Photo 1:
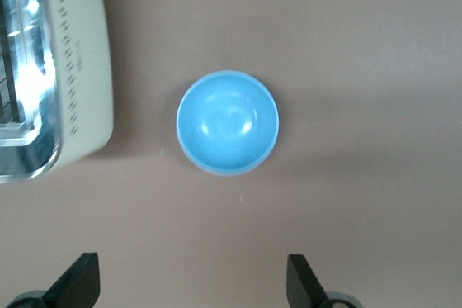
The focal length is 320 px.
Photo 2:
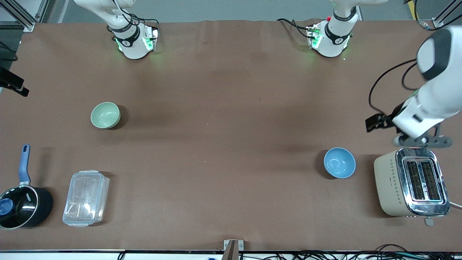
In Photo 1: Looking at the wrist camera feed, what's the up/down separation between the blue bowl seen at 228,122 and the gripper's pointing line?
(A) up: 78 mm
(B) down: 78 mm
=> A
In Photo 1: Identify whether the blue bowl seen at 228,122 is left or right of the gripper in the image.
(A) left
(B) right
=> B
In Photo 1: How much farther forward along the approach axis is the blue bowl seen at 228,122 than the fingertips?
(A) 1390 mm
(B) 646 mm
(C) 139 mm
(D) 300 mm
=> D
